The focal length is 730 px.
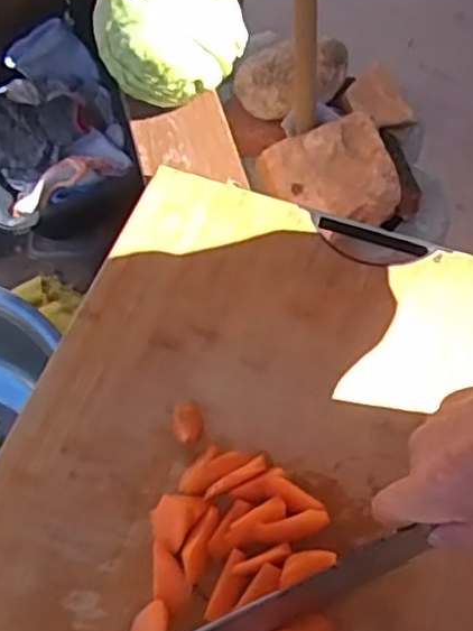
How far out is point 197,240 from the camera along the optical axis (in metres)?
0.553

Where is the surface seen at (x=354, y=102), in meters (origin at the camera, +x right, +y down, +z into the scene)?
(0.179, -0.321, 1.108)

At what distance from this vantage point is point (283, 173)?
100.9 centimetres

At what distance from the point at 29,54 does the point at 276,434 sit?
0.570m

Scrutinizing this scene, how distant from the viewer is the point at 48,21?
80.4cm

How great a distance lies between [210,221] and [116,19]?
171 millimetres

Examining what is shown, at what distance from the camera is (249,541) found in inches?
16.96

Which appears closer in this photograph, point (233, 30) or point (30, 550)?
point (30, 550)

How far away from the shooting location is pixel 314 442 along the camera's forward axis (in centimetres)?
47.7

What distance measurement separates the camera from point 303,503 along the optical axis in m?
0.440

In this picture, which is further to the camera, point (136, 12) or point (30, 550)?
point (136, 12)

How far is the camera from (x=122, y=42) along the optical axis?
1.888ft

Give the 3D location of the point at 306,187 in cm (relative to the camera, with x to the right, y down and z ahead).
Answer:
(9.6, -17.3, 99.4)

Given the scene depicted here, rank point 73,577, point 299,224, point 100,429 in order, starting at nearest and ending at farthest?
point 73,577 < point 100,429 < point 299,224

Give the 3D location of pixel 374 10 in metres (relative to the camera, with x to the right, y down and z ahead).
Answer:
(0.341, -0.748, 1.805)

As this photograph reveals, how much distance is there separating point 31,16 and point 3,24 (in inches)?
1.31

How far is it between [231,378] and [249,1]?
1411 millimetres

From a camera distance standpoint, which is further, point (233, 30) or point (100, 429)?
point (233, 30)

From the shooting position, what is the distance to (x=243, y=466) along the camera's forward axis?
45.1 centimetres

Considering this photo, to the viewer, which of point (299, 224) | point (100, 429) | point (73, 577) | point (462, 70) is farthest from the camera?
point (462, 70)

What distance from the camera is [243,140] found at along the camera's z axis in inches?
44.18

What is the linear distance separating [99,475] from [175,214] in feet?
0.677

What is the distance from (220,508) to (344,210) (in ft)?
1.982
